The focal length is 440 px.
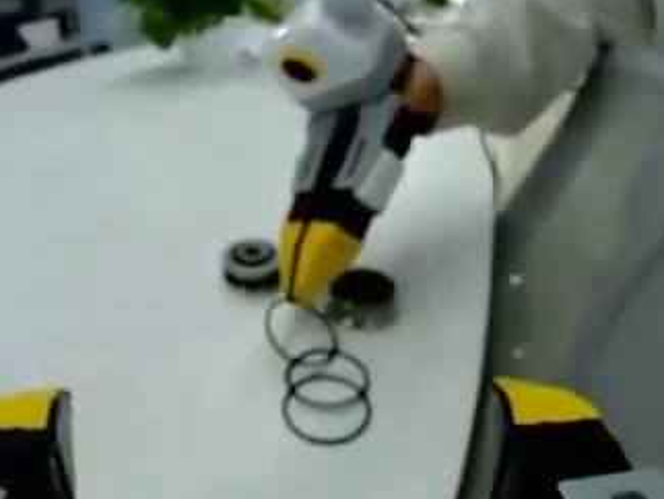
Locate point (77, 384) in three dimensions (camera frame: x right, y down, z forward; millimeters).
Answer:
(-133, 78, 200)

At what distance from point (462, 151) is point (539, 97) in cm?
23.4

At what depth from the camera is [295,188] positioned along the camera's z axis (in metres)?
0.286

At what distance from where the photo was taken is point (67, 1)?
2232 millimetres

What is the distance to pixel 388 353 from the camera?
0.812 ft

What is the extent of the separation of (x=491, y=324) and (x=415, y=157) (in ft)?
0.825

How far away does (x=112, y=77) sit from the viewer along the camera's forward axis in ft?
2.799

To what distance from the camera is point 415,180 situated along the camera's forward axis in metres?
0.446

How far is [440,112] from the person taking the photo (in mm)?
279

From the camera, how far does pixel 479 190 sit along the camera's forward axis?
0.435m

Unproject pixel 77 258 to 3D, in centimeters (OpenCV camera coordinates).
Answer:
(-19.1, 1.2, 29.3)

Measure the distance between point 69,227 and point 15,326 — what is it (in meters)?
0.128

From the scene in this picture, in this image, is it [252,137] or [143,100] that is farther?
[143,100]

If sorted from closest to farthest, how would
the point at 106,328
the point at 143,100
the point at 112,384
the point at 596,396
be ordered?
the point at 596,396 < the point at 112,384 < the point at 106,328 < the point at 143,100

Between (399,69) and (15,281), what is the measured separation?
306 millimetres

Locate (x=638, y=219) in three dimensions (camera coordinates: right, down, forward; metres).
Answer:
(0.180, -0.010, 0.211)

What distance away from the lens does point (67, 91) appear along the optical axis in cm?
75.4

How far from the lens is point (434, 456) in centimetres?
19.1

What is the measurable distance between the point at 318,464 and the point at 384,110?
0.194m

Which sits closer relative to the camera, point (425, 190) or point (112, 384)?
point (112, 384)

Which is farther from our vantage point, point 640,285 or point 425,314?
point 425,314

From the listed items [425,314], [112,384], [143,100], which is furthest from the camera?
[143,100]

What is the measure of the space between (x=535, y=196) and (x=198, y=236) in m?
0.292
